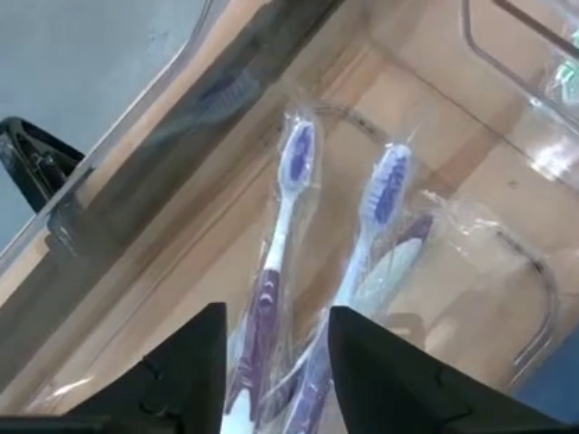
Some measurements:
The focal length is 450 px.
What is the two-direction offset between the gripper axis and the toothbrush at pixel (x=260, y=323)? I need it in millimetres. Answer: left by 3 mm, then down by 30 mm
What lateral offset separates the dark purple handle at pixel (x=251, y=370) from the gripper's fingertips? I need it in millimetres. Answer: left by 6 mm
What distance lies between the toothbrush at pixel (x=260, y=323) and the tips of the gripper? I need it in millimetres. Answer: 69 mm
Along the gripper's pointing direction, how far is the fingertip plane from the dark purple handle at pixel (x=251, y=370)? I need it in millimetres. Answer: 51 mm
